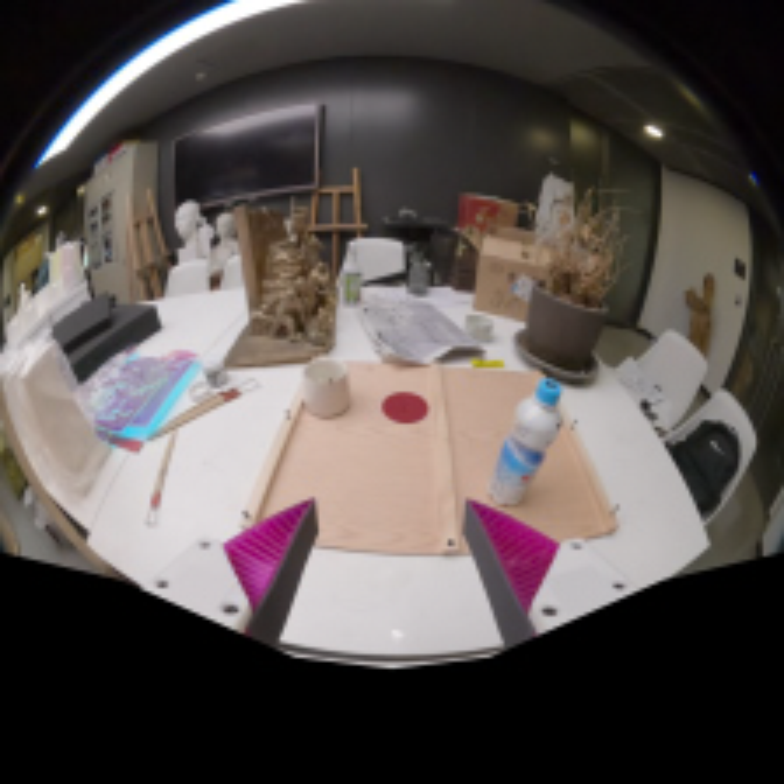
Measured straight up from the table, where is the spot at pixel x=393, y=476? It's 0.0 cm up.
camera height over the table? It's 38.0 cm up.
